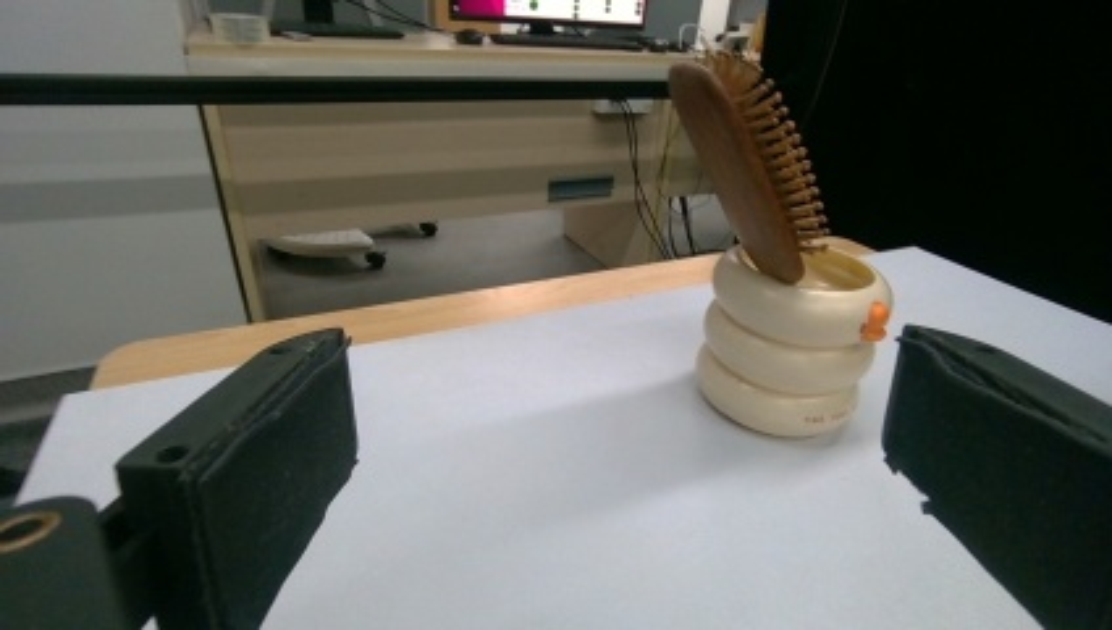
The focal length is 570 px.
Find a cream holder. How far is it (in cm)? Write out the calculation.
Location: (793, 334)
Edge pixels: (706, 324), (871, 355)
Size in the image = √((871 - 706)² + (355 - 324)²) = 168 px
True size ≈ 9.4 cm
Depth = focal length · true size / size in the image = 570 · 9.4 / 168 = 31.9 cm
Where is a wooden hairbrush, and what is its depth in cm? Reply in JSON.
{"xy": [746, 143], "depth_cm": 25.8}
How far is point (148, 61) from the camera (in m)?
1.079
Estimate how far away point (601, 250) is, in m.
2.075
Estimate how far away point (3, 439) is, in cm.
118.6
